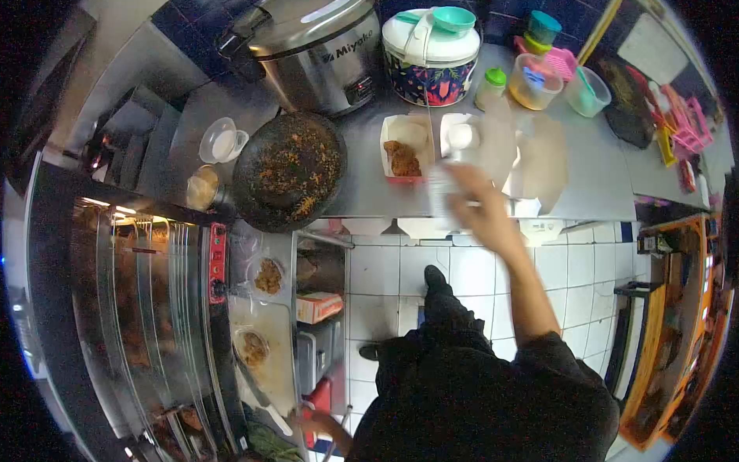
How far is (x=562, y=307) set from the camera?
3.826 ft

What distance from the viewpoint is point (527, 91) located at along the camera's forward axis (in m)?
0.54

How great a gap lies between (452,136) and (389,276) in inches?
38.37

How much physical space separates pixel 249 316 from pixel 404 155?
0.63 meters

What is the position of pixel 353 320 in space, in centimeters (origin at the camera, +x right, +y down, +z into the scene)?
(-10.1, 54.5, 139.7)

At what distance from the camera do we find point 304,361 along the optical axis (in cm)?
92.3

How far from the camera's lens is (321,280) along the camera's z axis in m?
1.33

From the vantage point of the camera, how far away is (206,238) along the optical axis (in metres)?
0.55

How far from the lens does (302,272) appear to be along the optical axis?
129.0 cm

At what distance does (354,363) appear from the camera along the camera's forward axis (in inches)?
52.68

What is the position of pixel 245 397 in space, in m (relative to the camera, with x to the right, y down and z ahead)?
(-0.417, 0.559, 0.587)

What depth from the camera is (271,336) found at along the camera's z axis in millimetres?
597

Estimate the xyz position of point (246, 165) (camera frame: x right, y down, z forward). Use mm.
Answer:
(-361, -191, 623)

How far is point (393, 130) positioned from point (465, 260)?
3.316 feet

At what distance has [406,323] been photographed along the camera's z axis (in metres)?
1.37

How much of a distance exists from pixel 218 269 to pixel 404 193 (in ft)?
2.19
